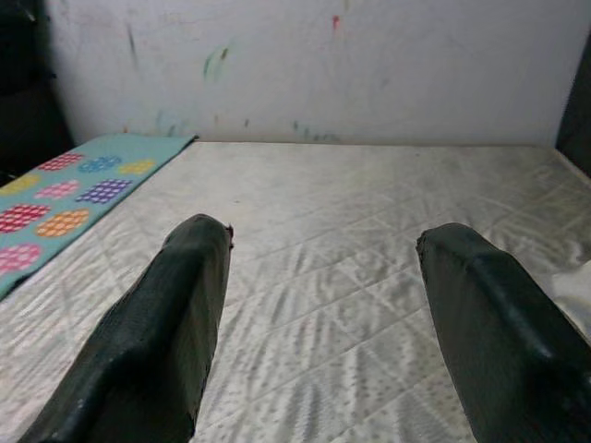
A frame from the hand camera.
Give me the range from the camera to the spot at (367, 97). 117.5 cm.
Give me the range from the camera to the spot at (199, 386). 7.8 cm.
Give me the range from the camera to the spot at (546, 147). 109.7 cm.
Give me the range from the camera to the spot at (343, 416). 47.1 cm.
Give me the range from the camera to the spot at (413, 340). 56.4 cm.
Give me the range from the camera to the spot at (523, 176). 95.8 cm.
